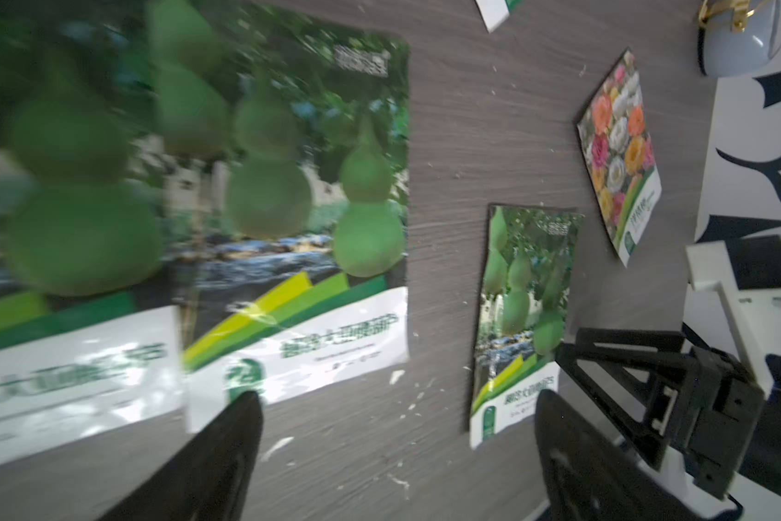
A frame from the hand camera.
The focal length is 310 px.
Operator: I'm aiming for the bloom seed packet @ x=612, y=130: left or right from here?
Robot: right
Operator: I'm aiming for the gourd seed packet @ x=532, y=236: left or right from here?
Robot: right
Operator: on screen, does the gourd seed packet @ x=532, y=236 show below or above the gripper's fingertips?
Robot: above
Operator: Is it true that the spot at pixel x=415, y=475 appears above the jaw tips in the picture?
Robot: no
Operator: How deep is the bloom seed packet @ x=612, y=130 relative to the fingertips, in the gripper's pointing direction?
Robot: 24 centimeters
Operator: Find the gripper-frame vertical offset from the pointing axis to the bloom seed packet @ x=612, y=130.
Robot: 4 centimeters up
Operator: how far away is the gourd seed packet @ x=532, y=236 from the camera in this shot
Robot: 25 centimeters
